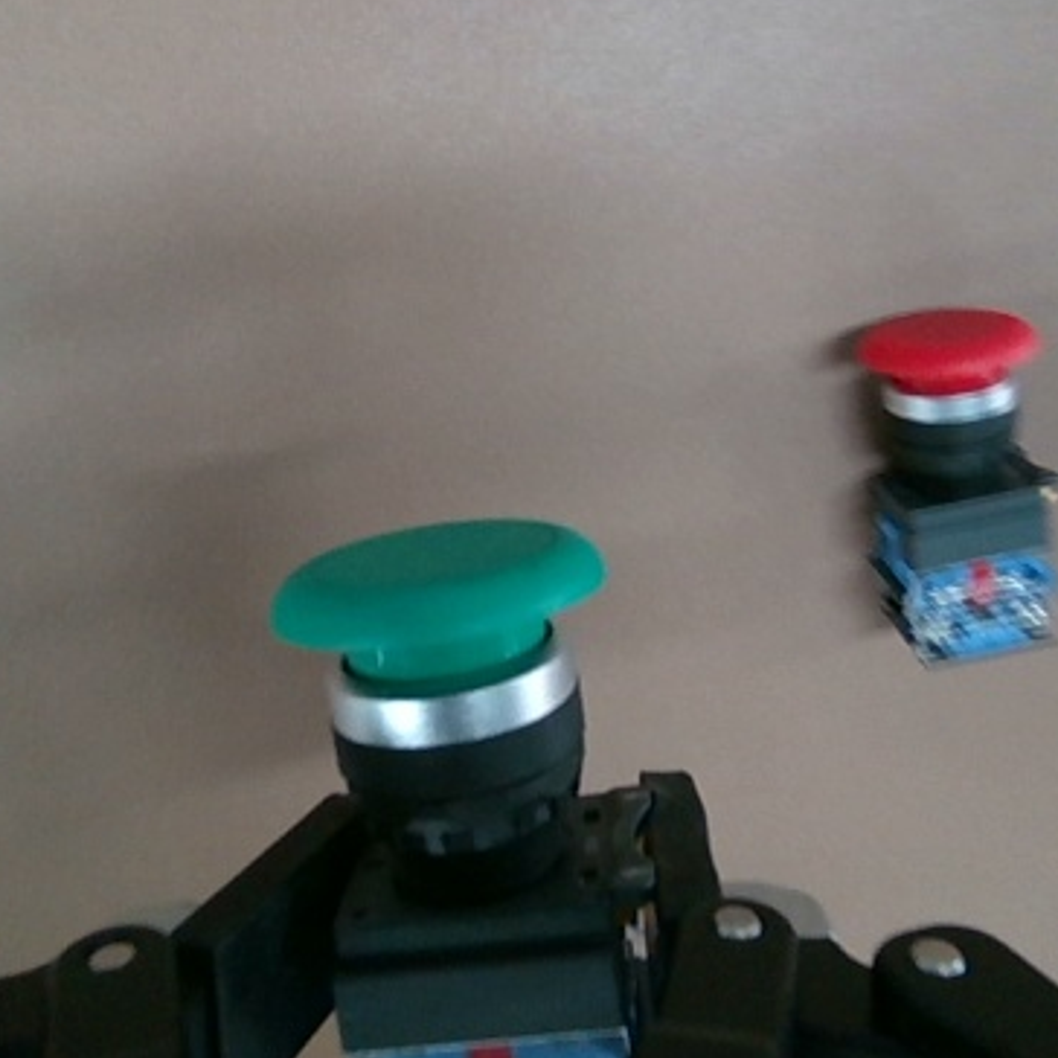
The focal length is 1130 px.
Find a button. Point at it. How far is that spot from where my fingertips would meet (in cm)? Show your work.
Where the fingertips would meet: pixel (499, 832), depth: about 16.4 cm
Button: pixel (437, 594), depth: about 12.4 cm
Forward = object depth - fingertip depth = 12.4 - 16.4 = -4.0 cm
Right of the fingertips: about -0.4 cm
Down from the fingertips: about -4.1 cm
Straight-line distance = sqrt(forward^2 + right^2 + down^2) = sqrt((-4.0)^2 + (-0.4)^2 + (-4.1)^2) = 5.7 cm
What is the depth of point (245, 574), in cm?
26.6
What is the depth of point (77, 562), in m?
0.26
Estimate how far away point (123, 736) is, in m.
0.27
